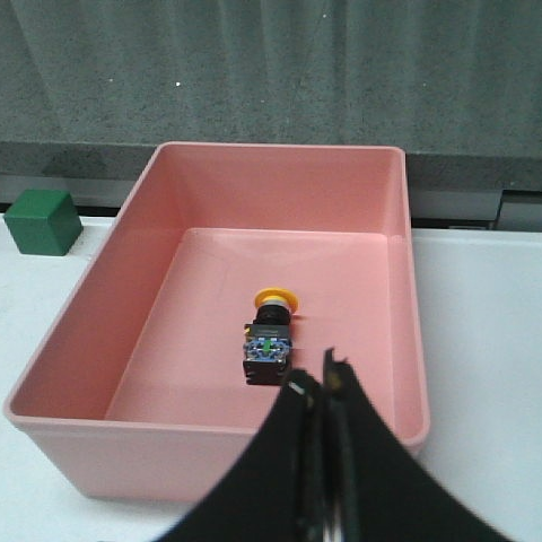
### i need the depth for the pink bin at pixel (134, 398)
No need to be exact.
438 mm

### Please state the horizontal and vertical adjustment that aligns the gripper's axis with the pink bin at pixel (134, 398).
left: 143 mm / down: 186 mm

